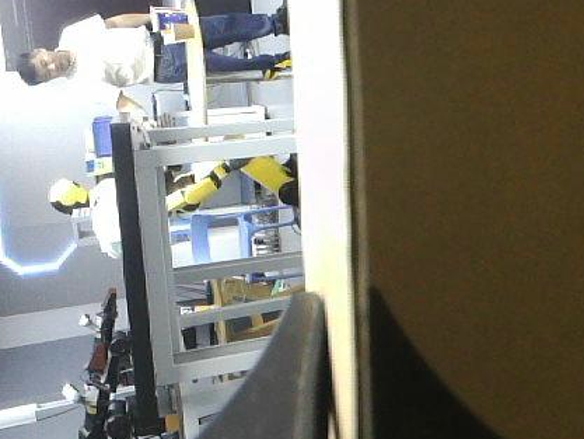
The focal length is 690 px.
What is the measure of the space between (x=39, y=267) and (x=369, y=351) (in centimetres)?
510.2

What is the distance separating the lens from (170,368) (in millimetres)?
1775

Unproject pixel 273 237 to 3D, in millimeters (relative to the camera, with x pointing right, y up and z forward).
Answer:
(-108, -108, 4186)

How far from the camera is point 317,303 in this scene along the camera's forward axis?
11.0 centimetres

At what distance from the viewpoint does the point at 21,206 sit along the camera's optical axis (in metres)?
4.854

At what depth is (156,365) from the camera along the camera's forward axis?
177.1 cm

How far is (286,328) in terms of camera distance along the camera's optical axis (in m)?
0.102

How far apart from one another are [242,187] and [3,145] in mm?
1697

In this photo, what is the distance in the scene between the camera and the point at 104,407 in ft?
6.161

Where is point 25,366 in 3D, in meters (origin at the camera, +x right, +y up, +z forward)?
(-1.455, -0.798, 4.021)

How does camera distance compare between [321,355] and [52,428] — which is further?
[52,428]

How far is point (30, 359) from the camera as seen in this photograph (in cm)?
408.7

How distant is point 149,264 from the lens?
173.7 centimetres

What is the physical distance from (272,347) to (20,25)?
5141 mm

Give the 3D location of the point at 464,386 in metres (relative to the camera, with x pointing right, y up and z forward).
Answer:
(0.026, -0.025, 0.107)

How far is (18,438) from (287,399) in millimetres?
4010

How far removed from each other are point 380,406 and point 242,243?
13.467ft

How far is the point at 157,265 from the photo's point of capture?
1744 millimetres

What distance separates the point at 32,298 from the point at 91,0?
2.066 metres
